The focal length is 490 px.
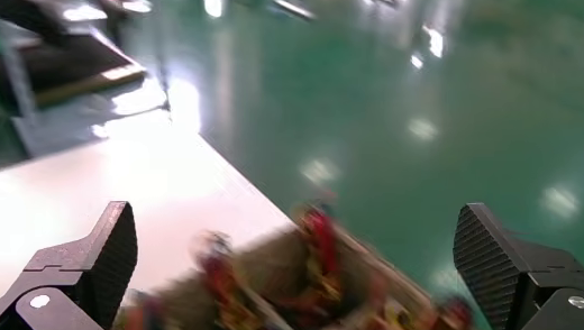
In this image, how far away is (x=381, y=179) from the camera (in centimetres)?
219.2

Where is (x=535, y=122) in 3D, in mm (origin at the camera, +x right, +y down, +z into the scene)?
(1248, -214, 2602)

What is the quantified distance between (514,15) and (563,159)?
2.016 metres

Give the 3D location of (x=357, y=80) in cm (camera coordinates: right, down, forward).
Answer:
(38.8, -50.6, 299.4)

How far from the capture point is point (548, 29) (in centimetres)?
370.1

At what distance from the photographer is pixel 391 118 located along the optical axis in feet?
8.618

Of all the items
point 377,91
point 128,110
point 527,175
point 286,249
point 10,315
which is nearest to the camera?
point 10,315

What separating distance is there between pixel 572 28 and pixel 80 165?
384.7cm

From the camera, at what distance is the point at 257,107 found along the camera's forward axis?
2.708 metres

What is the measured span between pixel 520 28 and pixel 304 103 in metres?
1.992

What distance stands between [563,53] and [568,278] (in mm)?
3742

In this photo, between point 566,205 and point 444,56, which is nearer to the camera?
point 566,205

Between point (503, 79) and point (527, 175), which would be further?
point (503, 79)

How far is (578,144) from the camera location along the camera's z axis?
245.3 centimetres

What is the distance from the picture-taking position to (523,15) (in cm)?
397.1

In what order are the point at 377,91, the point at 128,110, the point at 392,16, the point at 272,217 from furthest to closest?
the point at 392,16 → the point at 377,91 → the point at 128,110 → the point at 272,217

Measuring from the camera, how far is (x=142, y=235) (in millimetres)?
800

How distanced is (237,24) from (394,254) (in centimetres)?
256.4

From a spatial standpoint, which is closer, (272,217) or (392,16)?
(272,217)

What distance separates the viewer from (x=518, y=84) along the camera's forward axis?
296.9 centimetres

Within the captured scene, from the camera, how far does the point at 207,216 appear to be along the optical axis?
842mm

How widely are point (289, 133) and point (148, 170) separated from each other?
5.159 feet

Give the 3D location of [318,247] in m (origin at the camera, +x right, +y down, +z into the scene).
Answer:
(0.022, 0.072, 0.425)
